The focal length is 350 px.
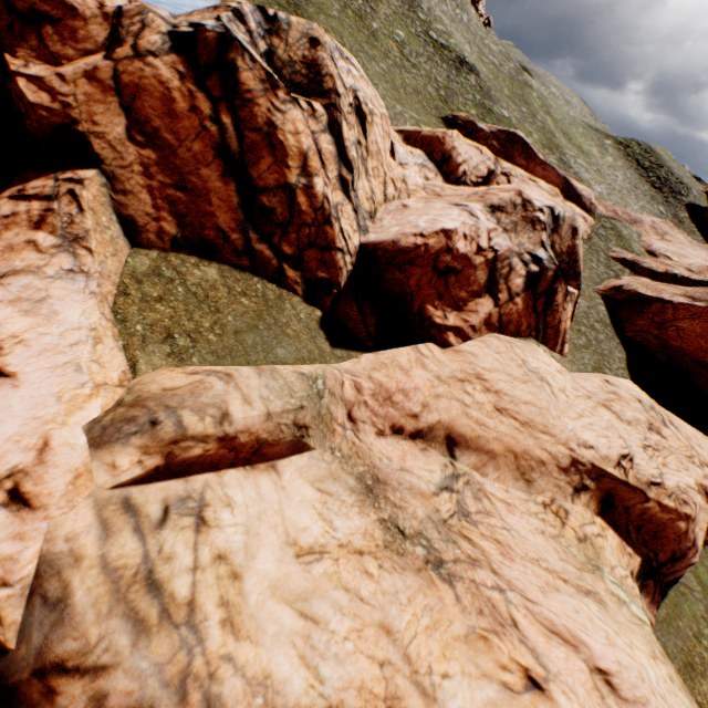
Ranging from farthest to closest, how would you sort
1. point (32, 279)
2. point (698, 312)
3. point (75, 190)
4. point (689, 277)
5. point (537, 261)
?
point (689, 277) > point (698, 312) > point (537, 261) > point (75, 190) > point (32, 279)

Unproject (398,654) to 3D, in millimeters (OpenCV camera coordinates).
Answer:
(961, 6443, 7594)

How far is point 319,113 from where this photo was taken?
15.4 meters

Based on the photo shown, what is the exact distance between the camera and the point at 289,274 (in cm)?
1541

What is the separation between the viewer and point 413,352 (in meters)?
15.5

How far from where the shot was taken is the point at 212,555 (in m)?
8.12

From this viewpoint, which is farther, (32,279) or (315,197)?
(315,197)

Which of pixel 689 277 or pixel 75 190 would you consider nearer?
pixel 75 190

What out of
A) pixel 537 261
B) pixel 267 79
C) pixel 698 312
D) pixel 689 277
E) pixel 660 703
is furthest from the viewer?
pixel 689 277

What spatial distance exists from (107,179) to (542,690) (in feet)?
62.7

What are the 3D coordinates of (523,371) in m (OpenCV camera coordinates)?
(7.72, 0.78, 16.09)

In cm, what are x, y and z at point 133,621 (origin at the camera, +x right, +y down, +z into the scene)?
(-414, 502, 665)

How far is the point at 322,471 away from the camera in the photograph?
11.4 meters

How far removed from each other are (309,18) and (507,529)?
1610 inches

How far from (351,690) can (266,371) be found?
8116 millimetres

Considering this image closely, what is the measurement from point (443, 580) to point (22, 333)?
12.9 metres

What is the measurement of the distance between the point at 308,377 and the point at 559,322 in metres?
16.0

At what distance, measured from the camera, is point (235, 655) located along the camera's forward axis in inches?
275

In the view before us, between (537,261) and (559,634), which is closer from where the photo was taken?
(559,634)

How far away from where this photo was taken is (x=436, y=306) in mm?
16625

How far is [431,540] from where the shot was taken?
33.1 feet

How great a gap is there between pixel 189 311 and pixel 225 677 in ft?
34.9

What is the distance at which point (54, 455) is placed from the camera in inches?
299
